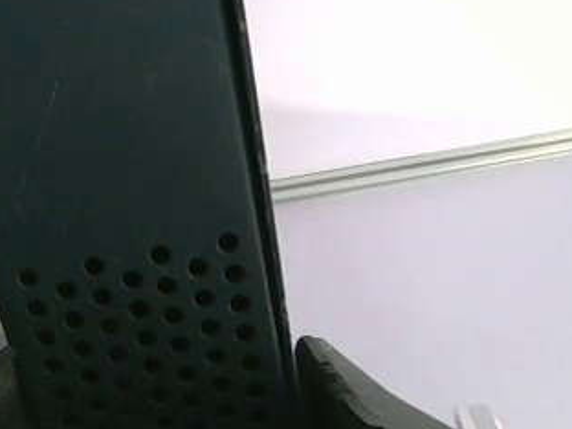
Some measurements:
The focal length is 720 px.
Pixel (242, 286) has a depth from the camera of 11 centimeters.
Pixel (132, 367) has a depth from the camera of 11 centimeters.
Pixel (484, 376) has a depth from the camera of 106 centimeters.
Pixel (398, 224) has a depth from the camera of 111 centimeters.
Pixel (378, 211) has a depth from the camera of 111 centimeters.
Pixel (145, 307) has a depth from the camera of 11 centimeters.
